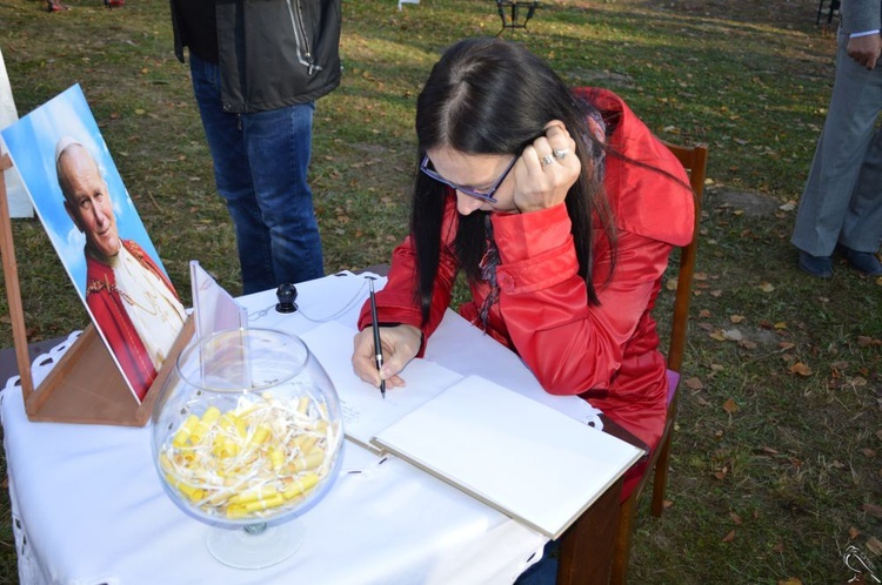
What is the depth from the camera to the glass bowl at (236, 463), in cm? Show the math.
Opposite edges: (247, 328), (247, 570)
Actual size parallel to the image plane ≈ 31.3 cm
Size in the image = 570 - 328 = 242 px
Focal length ≈ 780 px
Distance from the camera = focal length × actual size / size in the image = 780 × 31.3 / 242 = 100.9 cm
